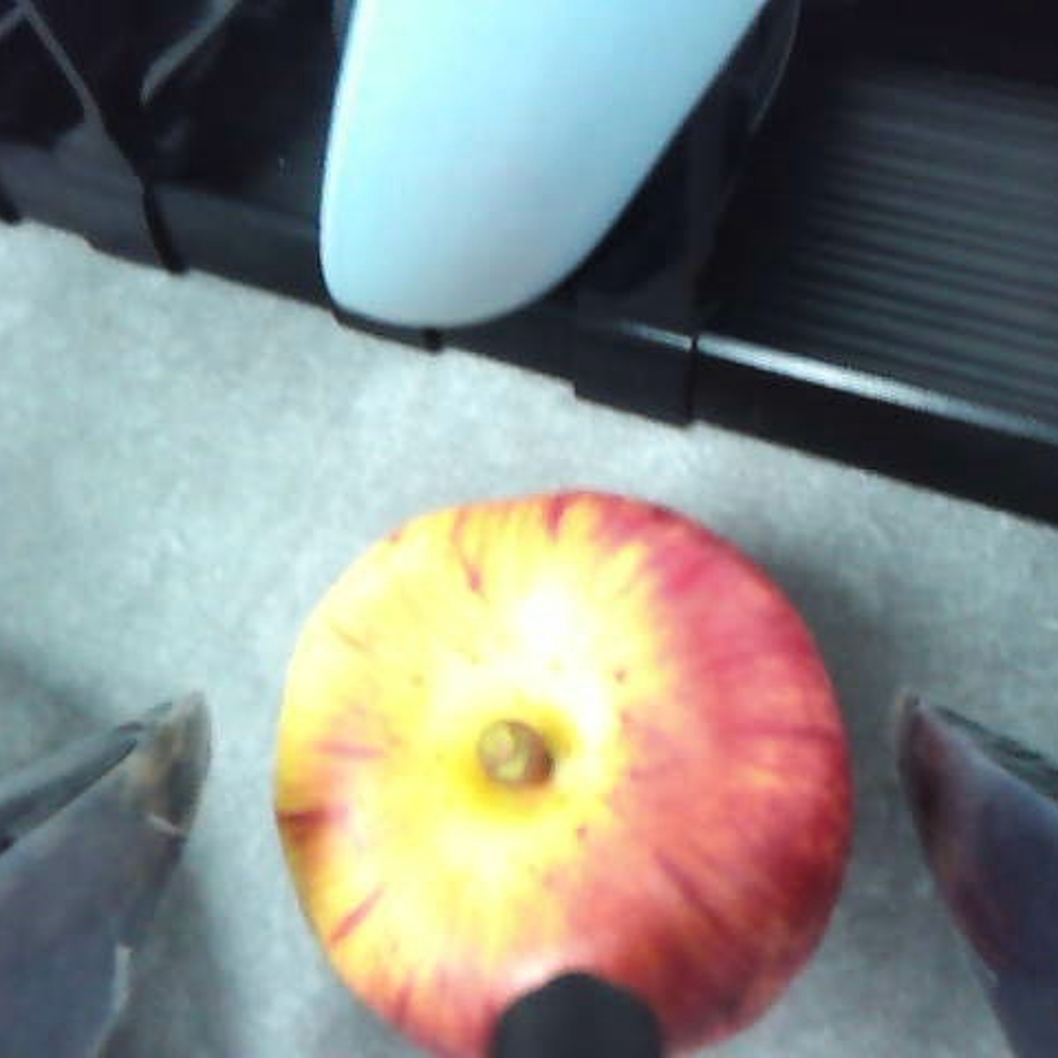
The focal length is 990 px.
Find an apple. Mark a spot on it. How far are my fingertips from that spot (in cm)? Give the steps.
Where the fingertips would meet: pixel (559, 717), depth ~ 13.4 cm
Apple: pixel (565, 761), depth ~ 10.5 cm
Forward = object depth - fingertip depth = 10.5 - 13.4 = -2.9 cm
Right of the fingertips ~ 0.1 cm
Down from the fingertips ~ -0.1 cm
Total distance = sqrt(forward**2 + right**2 + down**2) = sqrt((-2.9)**2 + 0.1**2 + (-0.1)**2) = 2.9 cm
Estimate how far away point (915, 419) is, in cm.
16.7
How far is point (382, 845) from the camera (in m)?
0.104
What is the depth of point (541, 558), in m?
0.112
